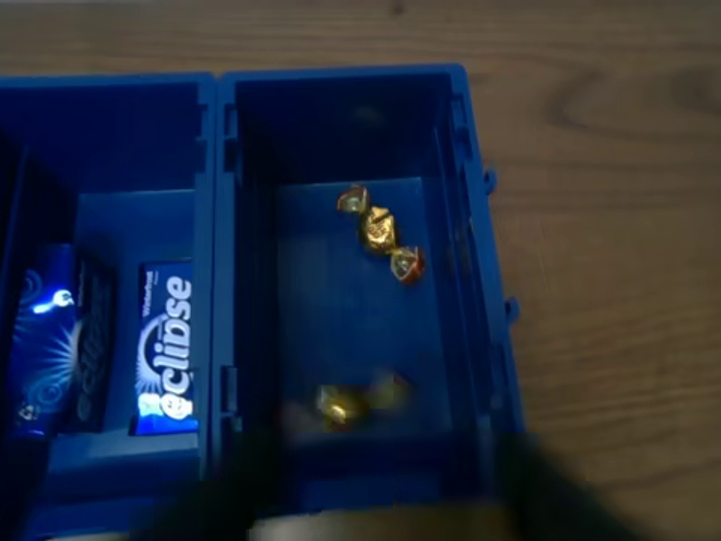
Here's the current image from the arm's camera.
### Find the depth of pixel (x=83, y=136). Measure in millimetres. Spell it out.
Two hundred eighteen millimetres.

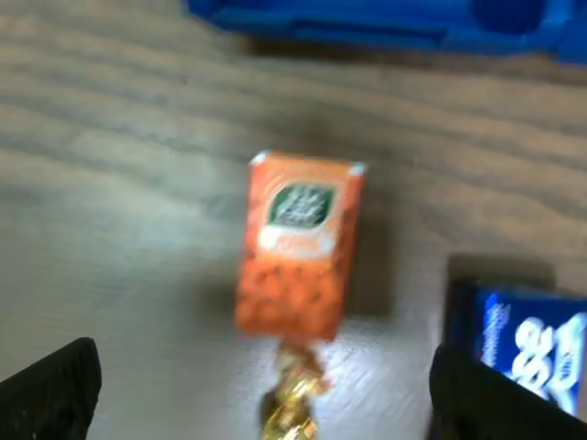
### Find the depth of pixel (x=177, y=401). Measure in millimetres. Spell it out.
One hundred fifty-four millimetres.

